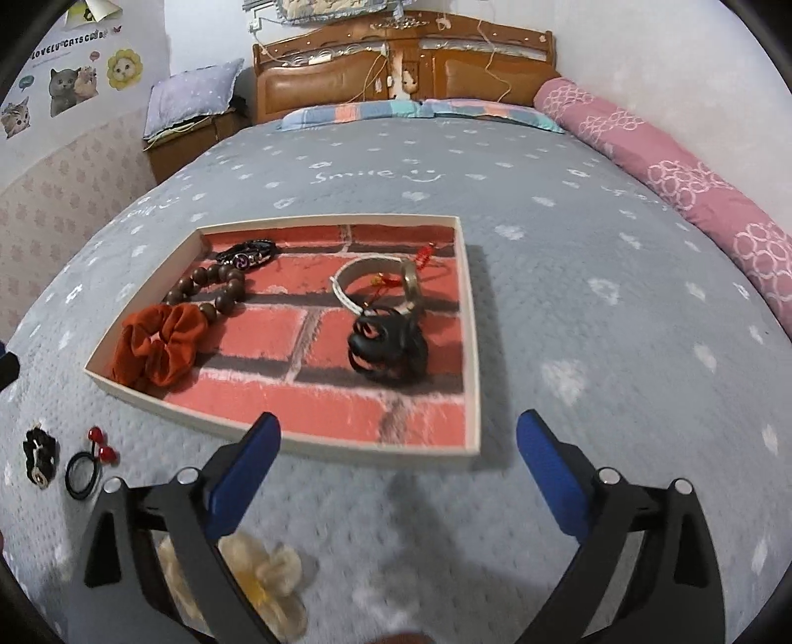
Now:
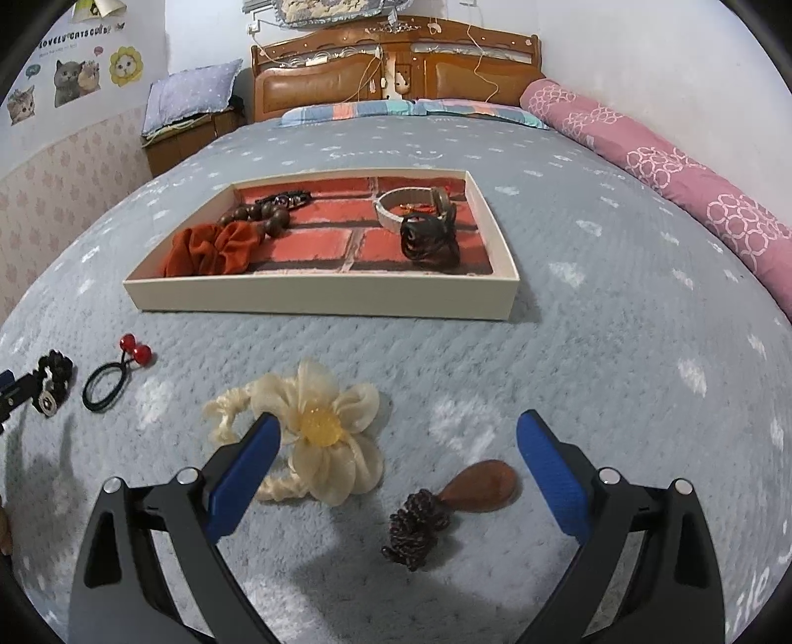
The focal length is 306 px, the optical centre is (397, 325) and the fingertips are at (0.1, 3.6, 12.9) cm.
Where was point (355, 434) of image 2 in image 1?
[279, 596]
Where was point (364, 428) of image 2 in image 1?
[286, 593]
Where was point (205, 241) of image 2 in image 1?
[147, 337]
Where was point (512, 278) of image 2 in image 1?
[469, 447]
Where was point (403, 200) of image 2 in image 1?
[371, 269]
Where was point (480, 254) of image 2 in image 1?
[454, 359]
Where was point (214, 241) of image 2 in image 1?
[161, 328]
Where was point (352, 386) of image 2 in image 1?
[280, 546]
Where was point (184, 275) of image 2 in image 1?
[130, 379]
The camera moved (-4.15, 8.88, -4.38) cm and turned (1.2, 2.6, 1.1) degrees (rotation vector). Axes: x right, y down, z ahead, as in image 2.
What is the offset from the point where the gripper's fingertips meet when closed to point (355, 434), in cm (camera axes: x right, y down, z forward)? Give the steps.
Match in image 1: (279, 596)
Lens distortion: too large to triangulate
Depth by eye ≈ 13.8 cm
Right of the camera ≈ -2.0 cm
Down from the camera ≈ 5.2 cm
From the fingertips = (right, down, depth) − fingertips = (-2.0, 5.2, 13.8) − (0.1, 3.6, 12.9) = (-2.1, 1.6, 0.9) cm
Between the fingers? maybe
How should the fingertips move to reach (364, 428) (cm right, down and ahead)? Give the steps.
Match in image 1: (286, 593)
Lens distortion: too large to triangulate
Depth by eye ≈ 14.1 cm
Right of the camera ≈ -1.6 cm
Down from the camera ≈ 5.0 cm
From the fingertips = (right, down, depth) − fingertips = (-1.6, 5.0, 14.1) − (0.1, 3.6, 12.9) = (-1.7, 1.4, 1.2) cm
Between the fingers? maybe
